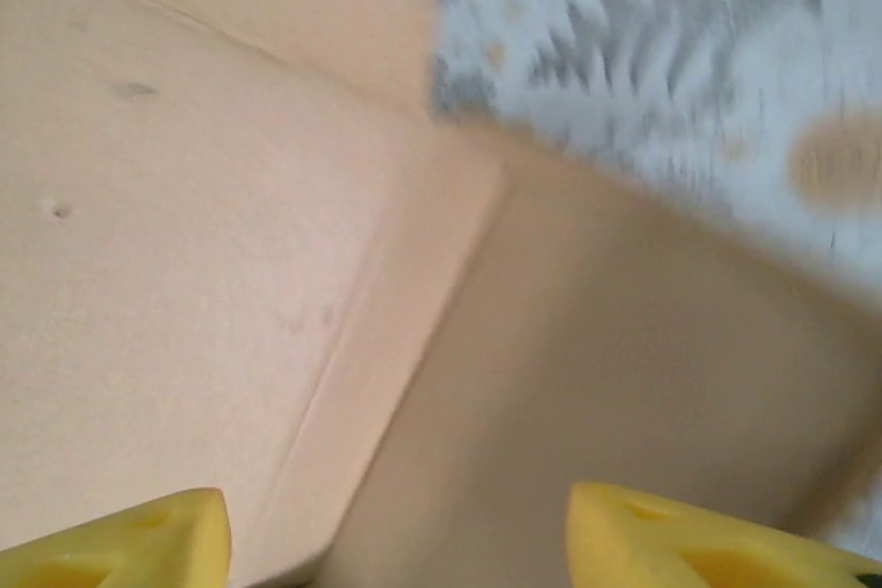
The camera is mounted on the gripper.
Query: How far is it from the fingertips to the box at pixel (200, 301)?
A. 37.2 cm
B. 18.4 cm
Result: B
